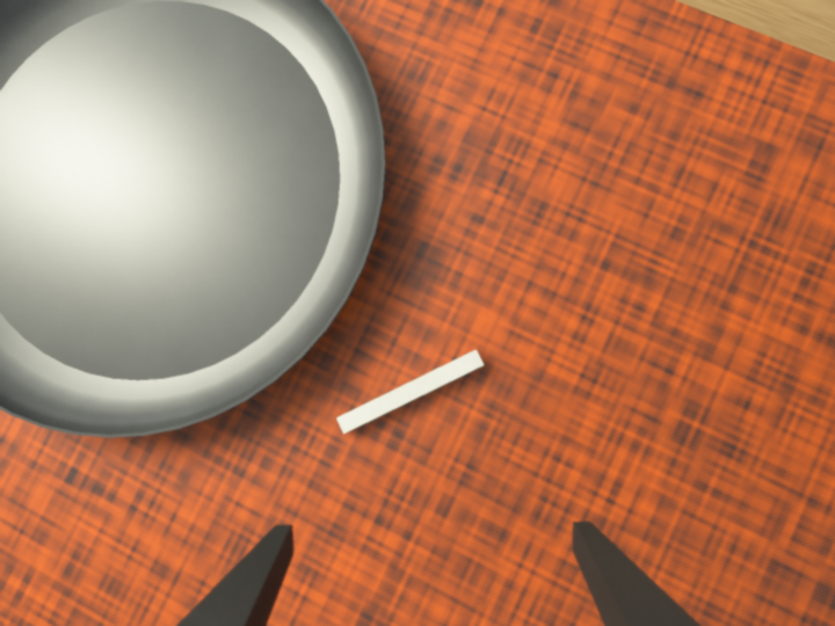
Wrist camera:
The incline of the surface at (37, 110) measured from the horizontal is 0 degrees.
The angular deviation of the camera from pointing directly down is 7 degrees.
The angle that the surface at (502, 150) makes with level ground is 0 degrees.
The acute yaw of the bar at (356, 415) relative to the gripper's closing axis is 25 degrees.
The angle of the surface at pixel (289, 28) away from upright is 70 degrees.
